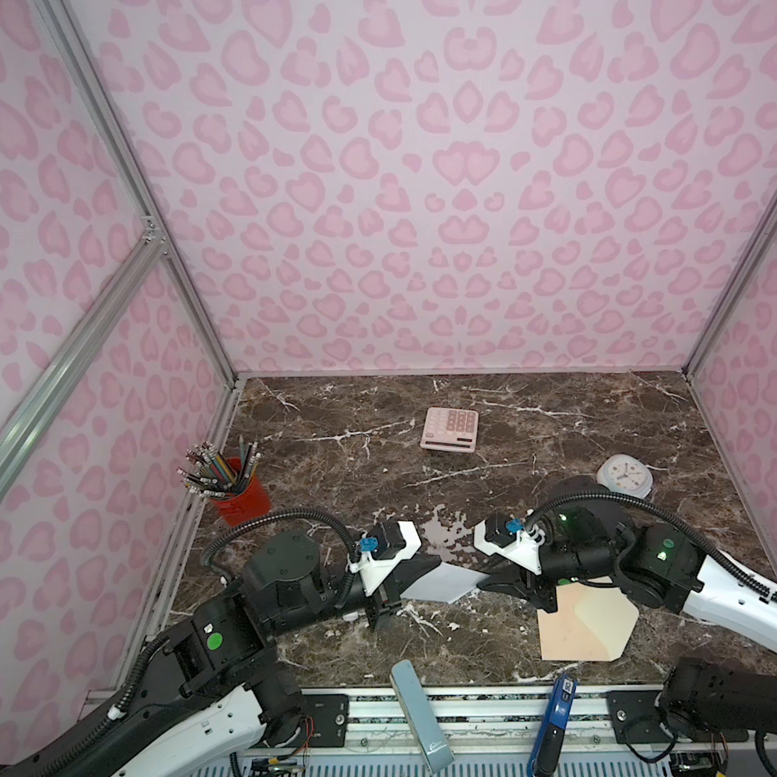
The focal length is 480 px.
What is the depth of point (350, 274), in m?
1.063
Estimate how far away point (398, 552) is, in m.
0.510
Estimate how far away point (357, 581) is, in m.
0.541
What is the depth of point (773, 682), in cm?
56.7
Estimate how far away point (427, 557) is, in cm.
59.5
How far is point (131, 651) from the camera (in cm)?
86.5
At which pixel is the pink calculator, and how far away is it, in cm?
(449, 430), 109.3 cm
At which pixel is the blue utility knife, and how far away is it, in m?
(550, 737), 0.720 m
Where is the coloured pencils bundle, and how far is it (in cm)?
(207, 472), 86.4 cm
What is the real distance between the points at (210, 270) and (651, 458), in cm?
104.2
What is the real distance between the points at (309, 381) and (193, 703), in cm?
85.0
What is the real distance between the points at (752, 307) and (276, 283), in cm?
103.9
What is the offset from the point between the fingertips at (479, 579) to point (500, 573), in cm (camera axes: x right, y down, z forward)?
2.4, -2.3, -4.6
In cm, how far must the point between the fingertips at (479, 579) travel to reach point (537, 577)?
10.6
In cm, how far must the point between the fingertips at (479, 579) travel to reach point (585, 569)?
15.9
